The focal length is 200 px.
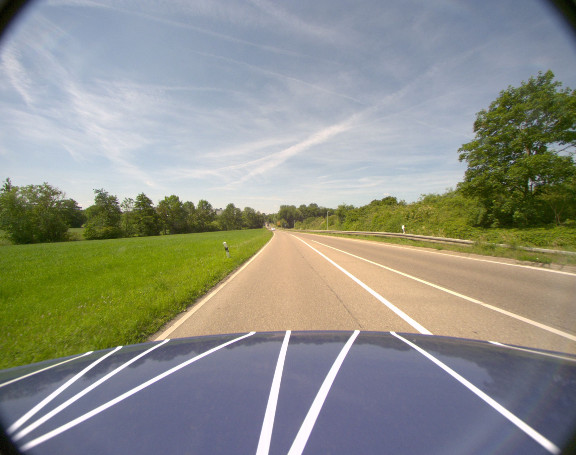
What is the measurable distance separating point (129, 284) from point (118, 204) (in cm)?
7865

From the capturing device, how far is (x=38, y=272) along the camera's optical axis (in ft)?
28.2

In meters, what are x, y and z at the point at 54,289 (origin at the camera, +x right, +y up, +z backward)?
(-6.98, -1.77, -6.03)

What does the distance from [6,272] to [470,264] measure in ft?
61.5

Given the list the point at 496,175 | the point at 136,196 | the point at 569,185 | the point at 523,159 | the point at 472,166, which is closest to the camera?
the point at 569,185

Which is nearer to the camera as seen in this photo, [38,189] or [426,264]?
[426,264]

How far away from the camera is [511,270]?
20.7 ft

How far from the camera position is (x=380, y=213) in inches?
999

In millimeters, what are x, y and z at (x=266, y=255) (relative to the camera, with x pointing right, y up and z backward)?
(-1399, -1558, -12448)

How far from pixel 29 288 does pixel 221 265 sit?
5.44 meters

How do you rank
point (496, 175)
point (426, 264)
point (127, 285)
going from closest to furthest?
point (127, 285) → point (426, 264) → point (496, 175)

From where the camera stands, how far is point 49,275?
777 cm

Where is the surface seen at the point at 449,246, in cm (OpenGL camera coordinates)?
(769, -82, -973)

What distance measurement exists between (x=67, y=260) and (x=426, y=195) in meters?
34.5

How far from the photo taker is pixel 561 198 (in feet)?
33.3

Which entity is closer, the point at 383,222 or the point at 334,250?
the point at 334,250

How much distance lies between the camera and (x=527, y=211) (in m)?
10.9

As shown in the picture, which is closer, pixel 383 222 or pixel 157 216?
pixel 383 222

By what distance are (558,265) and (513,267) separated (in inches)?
35.8

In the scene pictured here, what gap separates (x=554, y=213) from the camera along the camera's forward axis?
10.7 meters

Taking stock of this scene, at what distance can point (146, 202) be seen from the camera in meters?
74.0

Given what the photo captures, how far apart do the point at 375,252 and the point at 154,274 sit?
35.8 ft

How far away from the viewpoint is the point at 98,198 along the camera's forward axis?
205 ft
